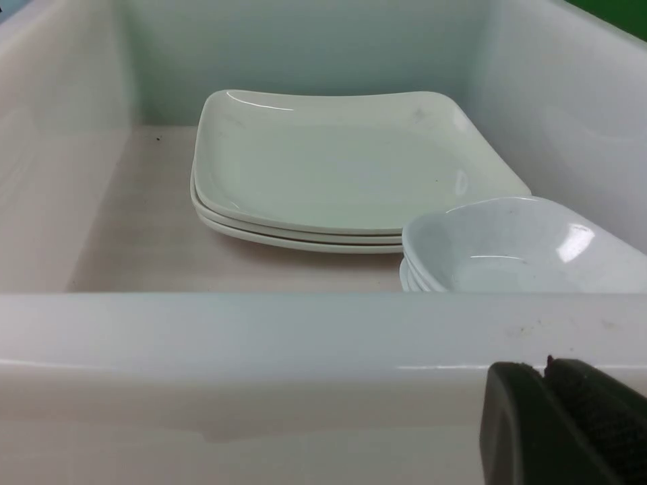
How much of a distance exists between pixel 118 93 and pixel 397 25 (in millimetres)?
256

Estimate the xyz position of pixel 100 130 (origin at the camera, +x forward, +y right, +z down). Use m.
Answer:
(0.471, -0.174, -0.087)

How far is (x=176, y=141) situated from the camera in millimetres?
558

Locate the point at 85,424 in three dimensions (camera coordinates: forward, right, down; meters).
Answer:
(0.129, -0.051, 0.039)

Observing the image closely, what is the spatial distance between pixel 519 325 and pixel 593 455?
0.185ft

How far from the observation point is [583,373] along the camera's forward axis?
0.109 meters

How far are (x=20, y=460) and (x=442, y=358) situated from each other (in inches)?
3.88

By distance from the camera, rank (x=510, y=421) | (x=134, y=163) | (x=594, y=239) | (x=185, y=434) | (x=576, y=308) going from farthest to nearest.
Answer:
(x=134, y=163) → (x=594, y=239) → (x=576, y=308) → (x=185, y=434) → (x=510, y=421)

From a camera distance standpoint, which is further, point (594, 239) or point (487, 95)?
point (487, 95)

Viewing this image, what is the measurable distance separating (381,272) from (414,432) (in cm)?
27.1

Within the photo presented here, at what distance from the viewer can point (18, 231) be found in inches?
12.45

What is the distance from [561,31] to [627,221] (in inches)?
6.11

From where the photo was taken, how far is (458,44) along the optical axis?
57.4 centimetres

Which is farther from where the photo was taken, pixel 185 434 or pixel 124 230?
pixel 124 230

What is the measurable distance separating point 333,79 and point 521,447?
0.524m

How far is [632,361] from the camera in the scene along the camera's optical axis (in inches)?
5.57

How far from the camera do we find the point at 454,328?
144mm

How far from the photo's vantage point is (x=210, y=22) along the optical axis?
537 millimetres

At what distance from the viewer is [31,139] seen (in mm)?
339

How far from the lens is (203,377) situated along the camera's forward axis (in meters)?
0.124

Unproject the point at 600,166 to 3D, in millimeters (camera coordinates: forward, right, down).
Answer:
(407, 182, -50)

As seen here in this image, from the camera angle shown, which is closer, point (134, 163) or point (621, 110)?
point (621, 110)

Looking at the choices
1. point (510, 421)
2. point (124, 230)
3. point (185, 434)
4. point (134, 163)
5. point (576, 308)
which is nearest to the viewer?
point (510, 421)
